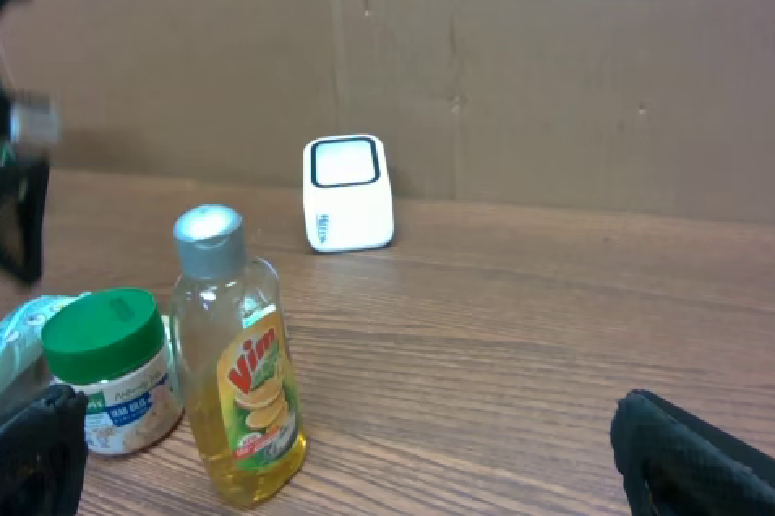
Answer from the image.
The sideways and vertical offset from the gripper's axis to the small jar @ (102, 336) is 15 cm left and 11 cm down.
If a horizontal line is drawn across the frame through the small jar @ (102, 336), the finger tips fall below it.
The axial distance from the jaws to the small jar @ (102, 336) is 17 cm.
